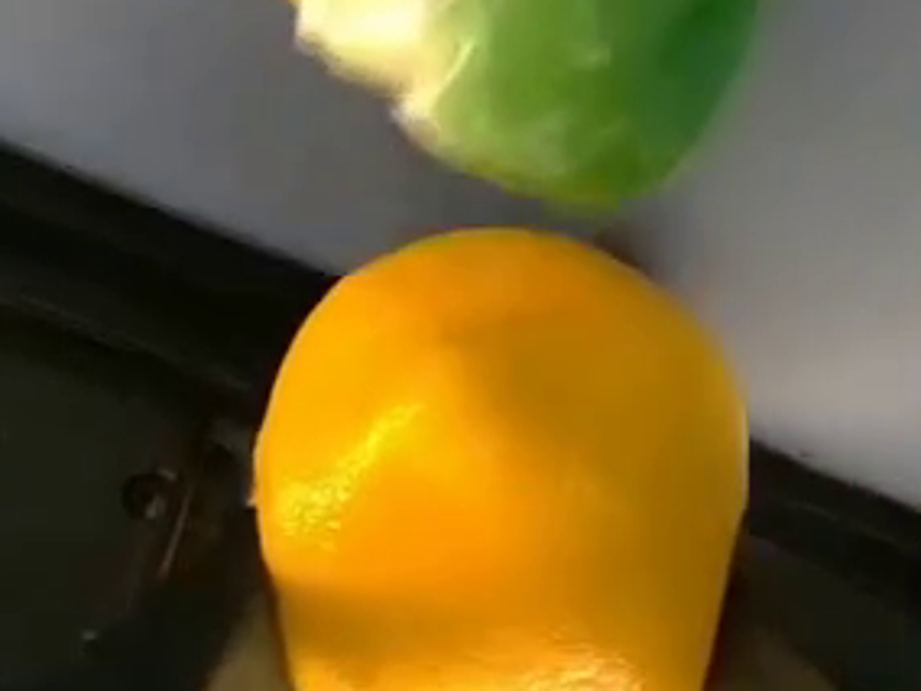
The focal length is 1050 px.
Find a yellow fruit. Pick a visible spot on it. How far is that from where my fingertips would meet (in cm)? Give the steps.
Where the fingertips would meet: at (493, 562), depth: about 11.0 cm
Yellow fruit: at (504, 426), depth: about 8.1 cm
Forward = object depth - fingertip depth = 8.1 - 11.0 = -2.9 cm
Right of the fingertips: about -0.2 cm
Down from the fingertips: about -1.5 cm
Distance = sqrt(forward^2 + right^2 + down^2) = sqrt((-2.9)^2 + (-0.2)^2 + (-1.5)^2) = 3.3 cm
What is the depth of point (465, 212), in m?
0.12
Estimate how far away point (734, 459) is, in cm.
9.1
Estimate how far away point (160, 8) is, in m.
0.10
